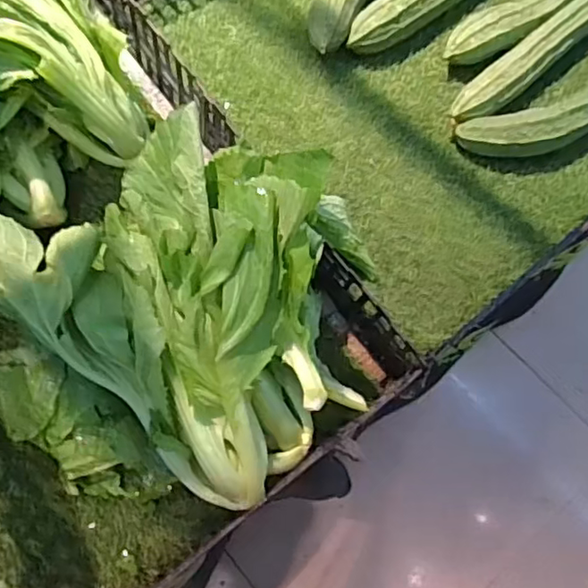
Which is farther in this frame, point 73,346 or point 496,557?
point 496,557

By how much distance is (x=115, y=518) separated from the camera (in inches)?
22.70

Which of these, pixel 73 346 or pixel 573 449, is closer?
pixel 73 346

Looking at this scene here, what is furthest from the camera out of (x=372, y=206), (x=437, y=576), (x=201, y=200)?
(x=437, y=576)

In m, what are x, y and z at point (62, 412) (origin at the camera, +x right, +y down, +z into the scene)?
(-0.220, 0.113, 0.563)

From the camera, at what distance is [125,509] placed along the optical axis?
0.579 metres

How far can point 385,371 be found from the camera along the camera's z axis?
654 millimetres

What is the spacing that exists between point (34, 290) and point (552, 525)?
1.185 m

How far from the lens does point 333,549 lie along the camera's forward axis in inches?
48.32

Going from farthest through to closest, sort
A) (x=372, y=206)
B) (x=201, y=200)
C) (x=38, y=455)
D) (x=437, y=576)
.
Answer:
(x=437, y=576) → (x=372, y=206) → (x=38, y=455) → (x=201, y=200)

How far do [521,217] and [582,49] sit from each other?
23.5 cm

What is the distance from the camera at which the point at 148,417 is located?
1.773 feet

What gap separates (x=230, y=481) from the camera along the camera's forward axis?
20.03 inches

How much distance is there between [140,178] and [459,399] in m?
1.018

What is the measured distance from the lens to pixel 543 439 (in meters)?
1.355

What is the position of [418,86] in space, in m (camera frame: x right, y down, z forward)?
(0.153, -0.254, 0.749)

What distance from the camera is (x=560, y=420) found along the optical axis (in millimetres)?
1363

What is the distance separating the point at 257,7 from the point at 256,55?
78 millimetres

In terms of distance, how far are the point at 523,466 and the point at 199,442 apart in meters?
1.062

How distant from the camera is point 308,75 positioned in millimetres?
754

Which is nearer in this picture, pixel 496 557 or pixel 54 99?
pixel 54 99

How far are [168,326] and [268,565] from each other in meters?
0.877

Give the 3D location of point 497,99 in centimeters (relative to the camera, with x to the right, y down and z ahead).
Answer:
(23.2, -22.1, 69.7)
